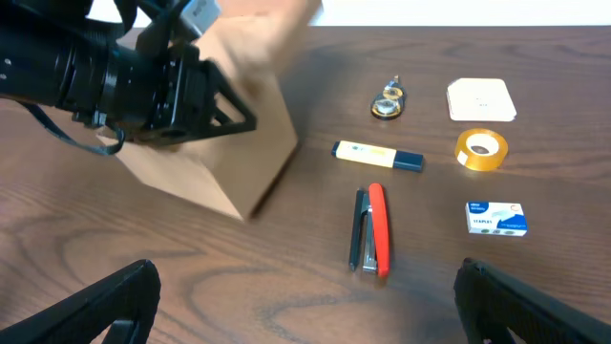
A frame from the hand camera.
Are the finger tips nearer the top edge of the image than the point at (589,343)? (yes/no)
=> yes
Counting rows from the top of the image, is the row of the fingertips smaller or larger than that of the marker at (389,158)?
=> larger
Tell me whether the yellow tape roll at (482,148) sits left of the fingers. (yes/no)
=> no
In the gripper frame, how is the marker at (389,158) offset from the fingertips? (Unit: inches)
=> 4.2 to the right / 3.0 down / 11.4 forward
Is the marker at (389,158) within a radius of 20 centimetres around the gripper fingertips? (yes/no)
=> no
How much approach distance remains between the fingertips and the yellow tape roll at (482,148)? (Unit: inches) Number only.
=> 11.0
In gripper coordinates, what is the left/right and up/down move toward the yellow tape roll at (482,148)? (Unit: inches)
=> 8.5 to the right / 2.3 down
